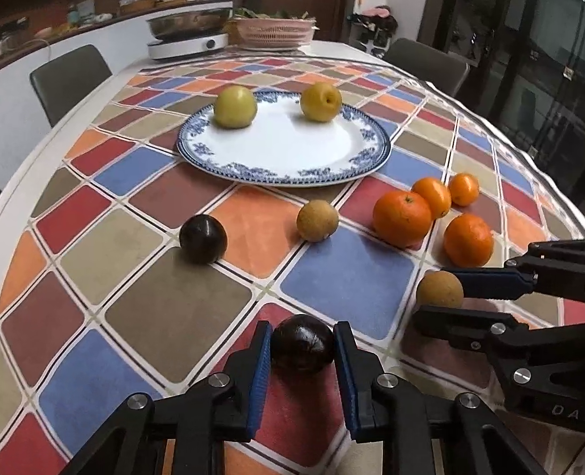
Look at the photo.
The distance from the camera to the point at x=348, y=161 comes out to 0.235 m.
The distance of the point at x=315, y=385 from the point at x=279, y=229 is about 0.104 m.
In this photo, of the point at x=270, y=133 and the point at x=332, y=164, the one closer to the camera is the point at x=332, y=164.
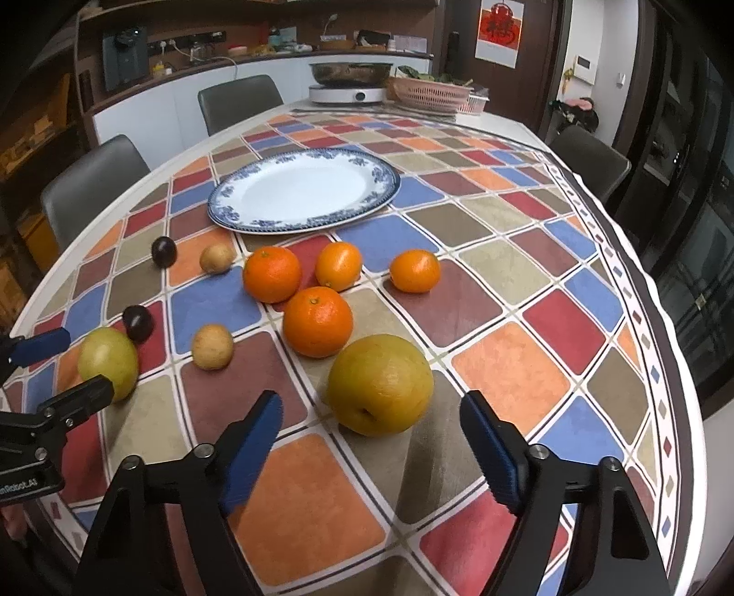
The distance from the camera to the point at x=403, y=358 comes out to 0.118 m.
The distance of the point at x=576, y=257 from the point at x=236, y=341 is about 0.339 m.
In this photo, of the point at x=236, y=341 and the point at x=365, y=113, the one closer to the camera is the point at x=236, y=341.
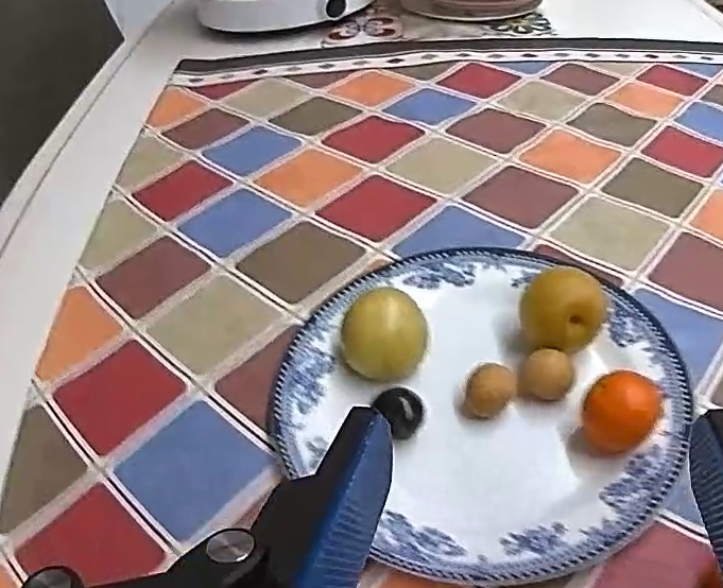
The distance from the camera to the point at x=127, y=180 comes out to 0.546 m.
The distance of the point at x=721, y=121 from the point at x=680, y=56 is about 0.176 m.
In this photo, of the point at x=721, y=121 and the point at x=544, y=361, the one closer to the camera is the point at x=544, y=361.
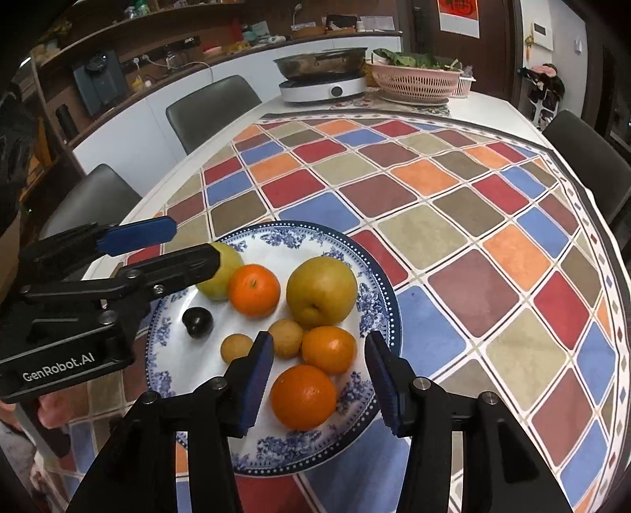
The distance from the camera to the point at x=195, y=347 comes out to 0.181 m.
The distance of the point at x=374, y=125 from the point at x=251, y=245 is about 0.341 m.
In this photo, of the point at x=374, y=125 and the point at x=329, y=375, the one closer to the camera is the point at x=329, y=375.
